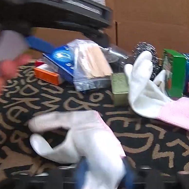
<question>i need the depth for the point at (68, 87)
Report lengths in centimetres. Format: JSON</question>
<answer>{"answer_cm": 30.4}</answer>
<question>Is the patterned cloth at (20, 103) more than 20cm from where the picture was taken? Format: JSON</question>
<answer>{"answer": true}</answer>
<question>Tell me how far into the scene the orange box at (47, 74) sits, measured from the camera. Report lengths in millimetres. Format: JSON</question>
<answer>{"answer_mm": 318}</answer>
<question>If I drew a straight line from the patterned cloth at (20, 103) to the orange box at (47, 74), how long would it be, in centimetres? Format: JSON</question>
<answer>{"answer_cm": 7.4}</answer>
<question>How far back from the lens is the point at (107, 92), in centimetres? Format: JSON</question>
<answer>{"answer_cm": 28.3}</answer>
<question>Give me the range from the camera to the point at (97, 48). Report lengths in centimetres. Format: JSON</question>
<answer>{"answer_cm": 30.8}</answer>
